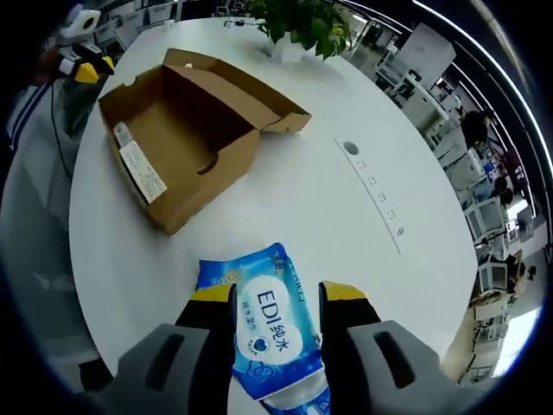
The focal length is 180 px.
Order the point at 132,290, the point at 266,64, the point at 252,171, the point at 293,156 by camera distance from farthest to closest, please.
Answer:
the point at 266,64, the point at 293,156, the point at 252,171, the point at 132,290

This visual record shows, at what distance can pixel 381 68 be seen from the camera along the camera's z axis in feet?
6.528

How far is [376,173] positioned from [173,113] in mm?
454

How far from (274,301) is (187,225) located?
0.486ft

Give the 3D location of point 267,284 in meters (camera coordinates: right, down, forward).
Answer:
(-0.011, 0.086, 0.183)

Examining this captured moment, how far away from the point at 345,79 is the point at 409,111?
7.829 ft

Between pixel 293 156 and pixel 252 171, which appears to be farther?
pixel 293 156

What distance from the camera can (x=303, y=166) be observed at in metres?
0.315

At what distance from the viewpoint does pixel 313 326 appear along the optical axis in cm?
17.5

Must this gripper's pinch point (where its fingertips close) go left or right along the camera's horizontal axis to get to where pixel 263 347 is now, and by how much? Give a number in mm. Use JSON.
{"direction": "left", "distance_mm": 27}

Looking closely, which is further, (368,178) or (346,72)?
(346,72)

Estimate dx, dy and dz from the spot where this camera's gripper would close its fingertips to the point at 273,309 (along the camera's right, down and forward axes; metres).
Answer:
(-0.016, 0.058, 0.045)

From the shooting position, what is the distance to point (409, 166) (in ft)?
1.435

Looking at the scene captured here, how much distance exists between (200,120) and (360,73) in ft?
2.980

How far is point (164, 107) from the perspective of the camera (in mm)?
291

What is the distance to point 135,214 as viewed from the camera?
0.675 feet

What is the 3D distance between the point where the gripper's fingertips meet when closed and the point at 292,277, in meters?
0.070

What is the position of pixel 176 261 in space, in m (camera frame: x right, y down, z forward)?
(-0.130, 0.074, 0.201)

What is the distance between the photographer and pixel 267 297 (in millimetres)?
177

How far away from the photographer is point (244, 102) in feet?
0.879

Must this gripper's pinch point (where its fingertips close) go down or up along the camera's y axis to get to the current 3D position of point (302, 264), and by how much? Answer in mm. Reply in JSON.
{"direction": "down", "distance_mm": 30}

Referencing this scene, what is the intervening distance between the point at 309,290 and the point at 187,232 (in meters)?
0.185

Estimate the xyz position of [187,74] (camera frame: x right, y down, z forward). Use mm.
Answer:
(-163, -235, 239)

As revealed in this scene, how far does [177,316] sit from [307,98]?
53.3cm

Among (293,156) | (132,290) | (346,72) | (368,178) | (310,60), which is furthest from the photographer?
(346,72)

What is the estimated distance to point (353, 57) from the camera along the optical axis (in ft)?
9.820

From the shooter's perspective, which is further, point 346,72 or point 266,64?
point 346,72
